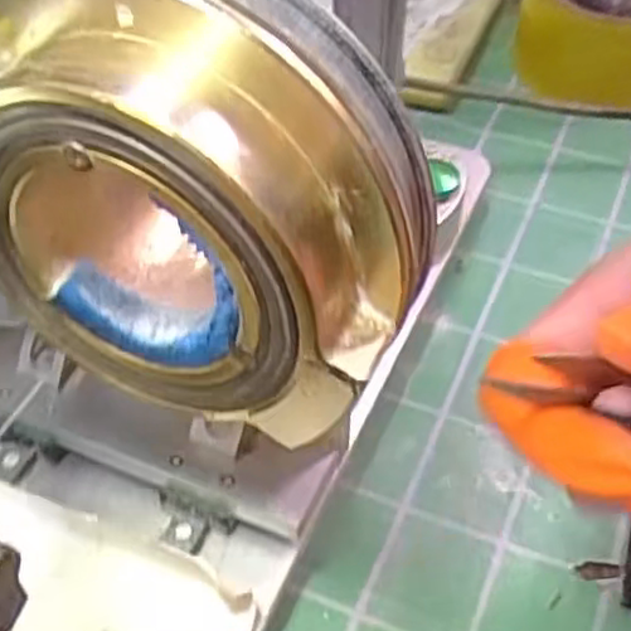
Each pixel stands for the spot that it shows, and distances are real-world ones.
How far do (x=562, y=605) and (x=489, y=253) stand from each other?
17.6cm

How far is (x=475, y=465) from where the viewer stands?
0.334 meters

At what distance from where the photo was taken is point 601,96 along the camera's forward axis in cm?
48.4

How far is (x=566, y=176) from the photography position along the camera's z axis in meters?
0.454

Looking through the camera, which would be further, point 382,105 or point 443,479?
point 443,479

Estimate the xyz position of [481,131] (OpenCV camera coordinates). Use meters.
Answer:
(0.089, -0.098, 0.479)

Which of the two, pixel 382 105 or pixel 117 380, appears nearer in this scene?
pixel 382 105

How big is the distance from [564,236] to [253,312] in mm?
270

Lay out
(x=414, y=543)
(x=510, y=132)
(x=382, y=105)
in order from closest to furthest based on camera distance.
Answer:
1. (x=382, y=105)
2. (x=414, y=543)
3. (x=510, y=132)

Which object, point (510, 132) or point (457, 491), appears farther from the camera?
point (510, 132)

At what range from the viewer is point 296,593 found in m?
0.298

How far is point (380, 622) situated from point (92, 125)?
19.8cm

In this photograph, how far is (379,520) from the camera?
1.050ft

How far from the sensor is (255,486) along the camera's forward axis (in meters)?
0.280

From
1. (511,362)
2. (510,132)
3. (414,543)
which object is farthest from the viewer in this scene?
(510,132)

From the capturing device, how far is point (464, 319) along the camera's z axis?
0.386 m

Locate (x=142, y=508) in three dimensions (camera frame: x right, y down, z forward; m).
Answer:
(-0.061, 0.068, 0.297)

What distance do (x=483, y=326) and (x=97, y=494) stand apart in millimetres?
182

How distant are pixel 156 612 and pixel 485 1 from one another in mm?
400

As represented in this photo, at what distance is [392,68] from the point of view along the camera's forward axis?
41.1cm

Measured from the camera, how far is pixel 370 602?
296 mm

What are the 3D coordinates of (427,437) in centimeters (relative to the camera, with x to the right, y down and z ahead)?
(4.5, 4.9, 34.4)
